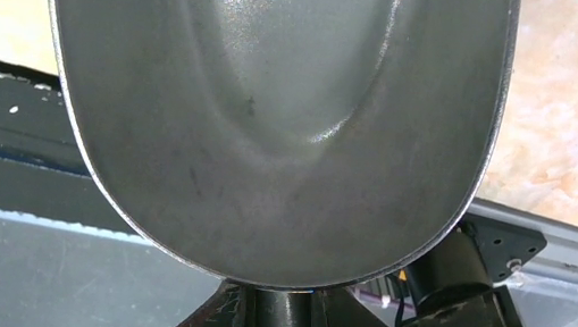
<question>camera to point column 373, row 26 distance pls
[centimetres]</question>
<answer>12.0</answer>
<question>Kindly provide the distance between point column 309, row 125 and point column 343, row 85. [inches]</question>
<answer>0.5</answer>
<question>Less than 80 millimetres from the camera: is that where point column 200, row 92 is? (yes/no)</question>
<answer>No.</answer>
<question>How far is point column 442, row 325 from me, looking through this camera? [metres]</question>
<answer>0.304</answer>
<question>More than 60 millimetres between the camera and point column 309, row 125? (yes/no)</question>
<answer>Yes.</answer>
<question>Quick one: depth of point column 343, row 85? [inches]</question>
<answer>5.0</answer>
